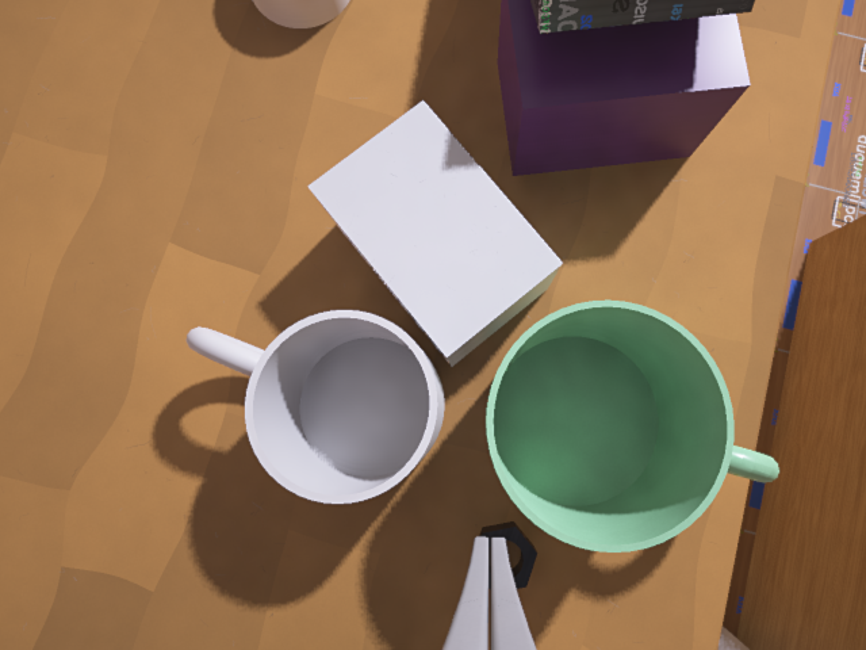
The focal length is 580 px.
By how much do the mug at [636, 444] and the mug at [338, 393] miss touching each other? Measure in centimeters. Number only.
2
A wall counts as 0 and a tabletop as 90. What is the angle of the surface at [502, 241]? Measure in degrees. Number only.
90
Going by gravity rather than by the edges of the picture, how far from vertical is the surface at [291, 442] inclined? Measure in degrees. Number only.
1
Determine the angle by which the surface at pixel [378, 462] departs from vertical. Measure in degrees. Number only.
90
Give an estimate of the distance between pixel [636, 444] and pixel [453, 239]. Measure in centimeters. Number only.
13
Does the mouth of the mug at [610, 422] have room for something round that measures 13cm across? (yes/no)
No.
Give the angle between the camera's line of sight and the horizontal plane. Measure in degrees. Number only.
81
